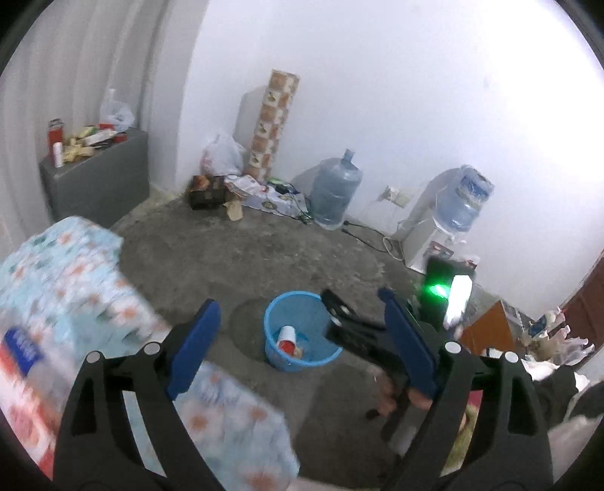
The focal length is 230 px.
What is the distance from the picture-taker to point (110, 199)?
0.800 metres

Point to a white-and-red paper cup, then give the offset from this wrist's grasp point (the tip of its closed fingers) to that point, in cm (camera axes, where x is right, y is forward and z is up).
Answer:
(287, 338), offset (-5.6, 62.3, -30.3)

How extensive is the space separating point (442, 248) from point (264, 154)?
1237 mm

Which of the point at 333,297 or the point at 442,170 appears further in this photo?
the point at 442,170

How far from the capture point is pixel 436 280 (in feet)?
0.531

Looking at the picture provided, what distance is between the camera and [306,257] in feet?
3.889

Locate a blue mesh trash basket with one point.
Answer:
[315, 362]

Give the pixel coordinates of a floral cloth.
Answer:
(76, 287)

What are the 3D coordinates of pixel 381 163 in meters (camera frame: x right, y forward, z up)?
(0.481, 1.326, 0.478)

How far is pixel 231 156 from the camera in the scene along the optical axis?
1346 millimetres

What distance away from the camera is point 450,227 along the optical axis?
118.6 centimetres

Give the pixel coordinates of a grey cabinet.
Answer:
[98,185]

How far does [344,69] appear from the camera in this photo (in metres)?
1.052

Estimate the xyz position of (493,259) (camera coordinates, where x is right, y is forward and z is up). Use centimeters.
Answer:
(154.5, 141.7, -15.5)

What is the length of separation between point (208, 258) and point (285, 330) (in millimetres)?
472

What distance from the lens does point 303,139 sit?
1361 millimetres

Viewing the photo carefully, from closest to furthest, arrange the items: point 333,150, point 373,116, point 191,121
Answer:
point 191,121
point 373,116
point 333,150

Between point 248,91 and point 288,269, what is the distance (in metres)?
1.187

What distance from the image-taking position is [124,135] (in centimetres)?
74.5

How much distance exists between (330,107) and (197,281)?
1170 mm

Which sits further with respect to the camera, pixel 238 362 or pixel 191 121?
pixel 191 121
